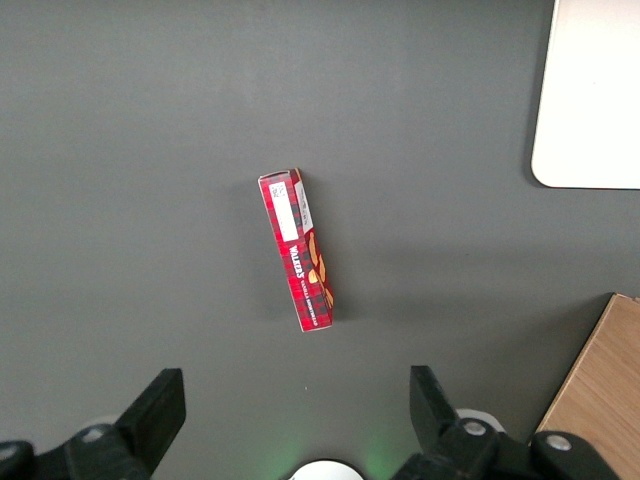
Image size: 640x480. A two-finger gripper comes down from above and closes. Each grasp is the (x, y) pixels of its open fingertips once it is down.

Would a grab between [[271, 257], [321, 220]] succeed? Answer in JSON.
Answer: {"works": true}

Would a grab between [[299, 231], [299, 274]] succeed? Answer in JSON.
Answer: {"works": false, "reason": "too_narrow"}

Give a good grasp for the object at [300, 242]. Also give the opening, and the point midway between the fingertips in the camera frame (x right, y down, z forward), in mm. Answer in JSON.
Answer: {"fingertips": [[278, 254], [318, 245]], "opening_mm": 57, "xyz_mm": [-33, 7, 526]}

